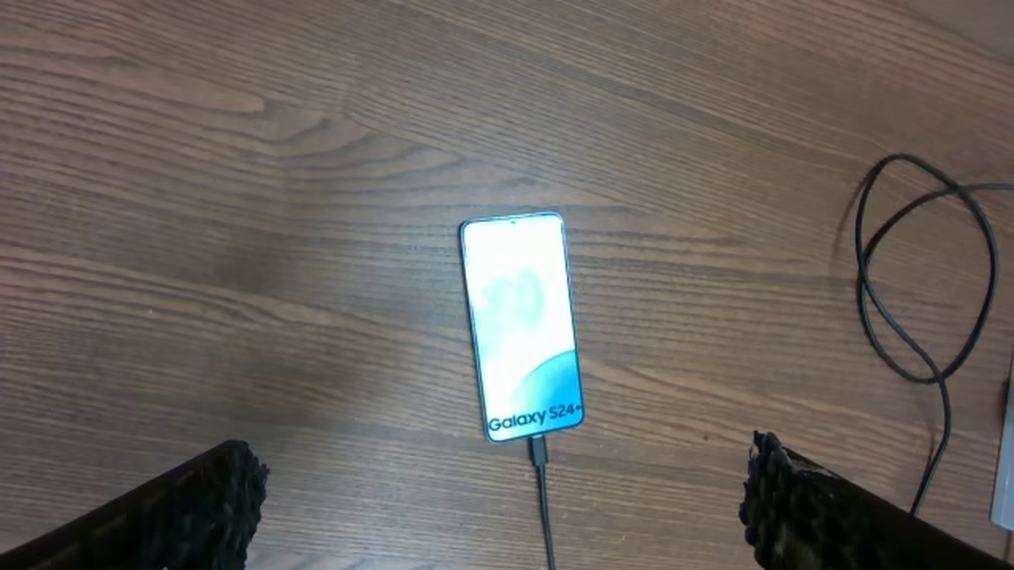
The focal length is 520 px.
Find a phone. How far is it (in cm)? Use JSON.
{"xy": [512, 244], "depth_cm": 36.1}
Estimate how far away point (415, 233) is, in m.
0.35
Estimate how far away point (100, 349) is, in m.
0.30
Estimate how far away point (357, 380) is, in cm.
34.3
